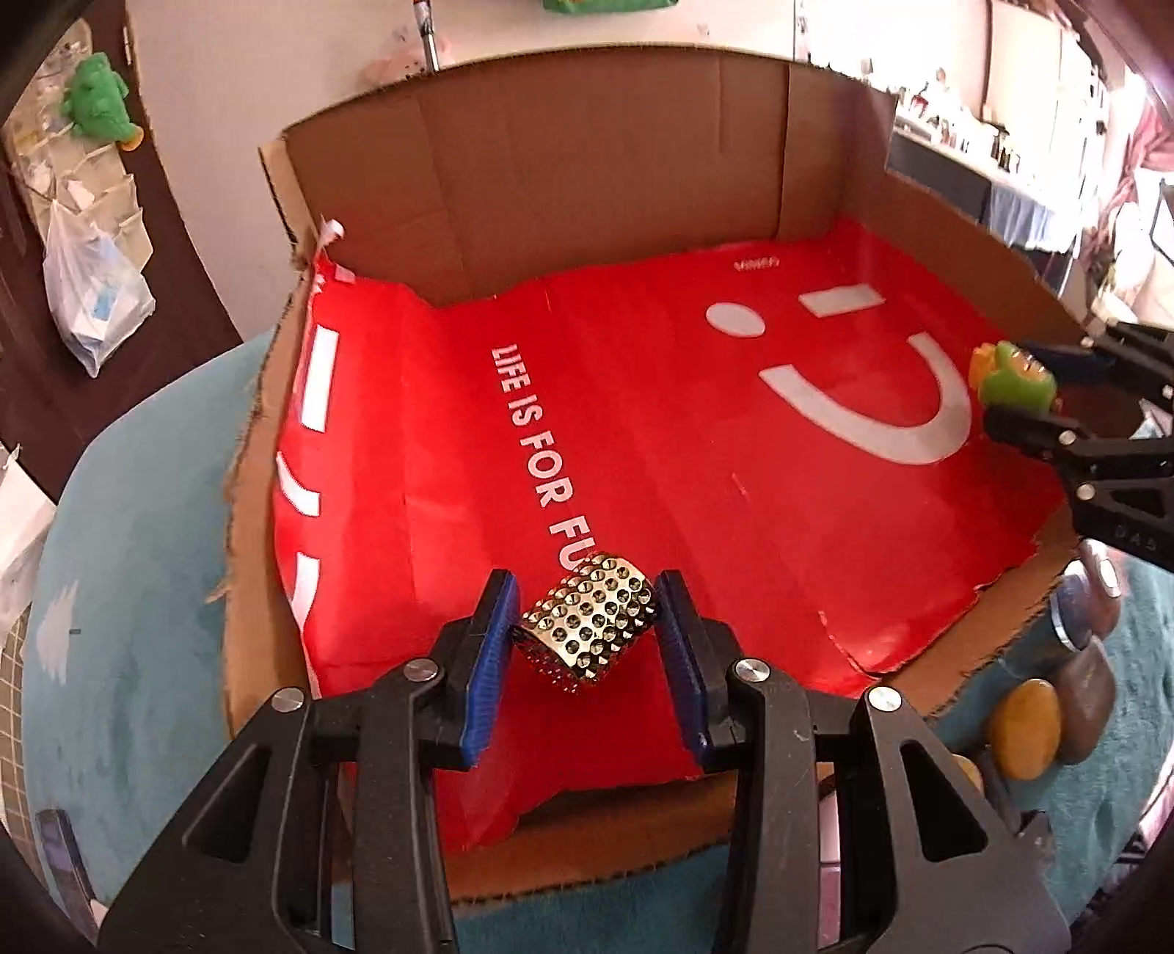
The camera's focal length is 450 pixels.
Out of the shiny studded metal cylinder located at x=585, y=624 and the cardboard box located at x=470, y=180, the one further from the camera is the cardboard box.
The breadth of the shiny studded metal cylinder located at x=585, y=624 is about 2 centimetres.
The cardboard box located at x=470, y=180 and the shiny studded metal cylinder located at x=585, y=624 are 21 centimetres apart.
